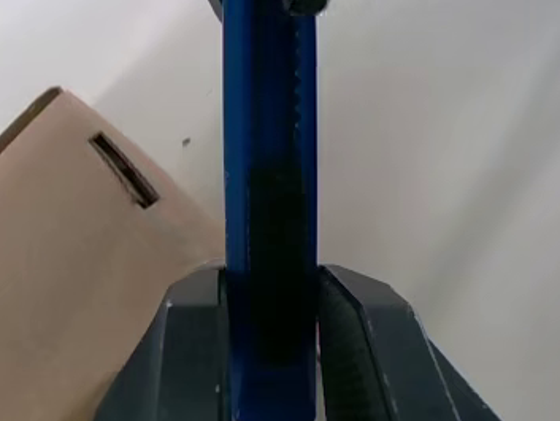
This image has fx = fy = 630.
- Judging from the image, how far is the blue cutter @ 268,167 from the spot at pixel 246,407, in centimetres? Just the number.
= 3.8
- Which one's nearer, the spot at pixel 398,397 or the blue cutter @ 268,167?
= spot at pixel 398,397
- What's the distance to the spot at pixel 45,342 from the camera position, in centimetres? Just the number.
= 11.3
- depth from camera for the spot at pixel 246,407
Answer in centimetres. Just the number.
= 9.7
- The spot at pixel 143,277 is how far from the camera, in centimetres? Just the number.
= 10.9
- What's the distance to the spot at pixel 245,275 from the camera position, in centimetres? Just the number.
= 9.2
